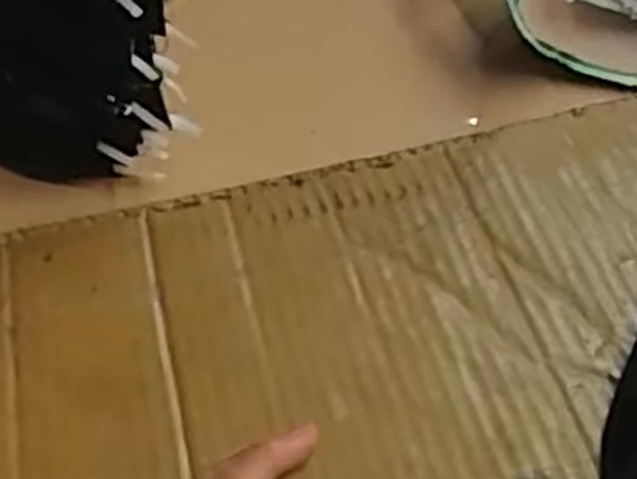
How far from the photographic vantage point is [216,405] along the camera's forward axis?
389 mm

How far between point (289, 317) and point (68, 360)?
0.09 meters

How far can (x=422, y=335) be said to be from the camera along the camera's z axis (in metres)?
0.40

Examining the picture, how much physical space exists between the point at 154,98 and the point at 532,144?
186 millimetres

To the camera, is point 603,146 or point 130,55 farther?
point 603,146

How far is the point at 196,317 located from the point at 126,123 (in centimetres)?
9.5

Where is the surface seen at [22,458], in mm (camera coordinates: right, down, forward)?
(-113, 83, 379)

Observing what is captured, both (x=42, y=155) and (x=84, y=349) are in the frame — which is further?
(x=42, y=155)

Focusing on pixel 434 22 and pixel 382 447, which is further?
pixel 434 22

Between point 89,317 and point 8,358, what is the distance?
35 millimetres

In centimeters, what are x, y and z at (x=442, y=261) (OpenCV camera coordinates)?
(5.5, 1.0, 42.5)

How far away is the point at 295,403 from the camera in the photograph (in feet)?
1.26

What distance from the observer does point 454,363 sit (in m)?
0.40

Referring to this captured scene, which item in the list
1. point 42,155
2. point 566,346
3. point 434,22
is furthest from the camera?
point 434,22

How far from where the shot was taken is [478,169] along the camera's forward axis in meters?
0.45

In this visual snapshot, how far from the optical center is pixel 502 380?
39.1cm

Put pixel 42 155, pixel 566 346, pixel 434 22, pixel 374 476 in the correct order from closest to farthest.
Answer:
pixel 374 476, pixel 566 346, pixel 42 155, pixel 434 22

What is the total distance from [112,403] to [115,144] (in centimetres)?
12.1

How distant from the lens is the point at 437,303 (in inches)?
16.23

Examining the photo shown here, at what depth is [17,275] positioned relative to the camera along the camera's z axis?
42.7cm

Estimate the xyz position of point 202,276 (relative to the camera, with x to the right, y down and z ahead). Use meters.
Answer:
(-0.051, 0.016, 0.428)

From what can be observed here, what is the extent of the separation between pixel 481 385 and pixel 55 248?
19.7 centimetres

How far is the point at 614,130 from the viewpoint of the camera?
1.557 feet
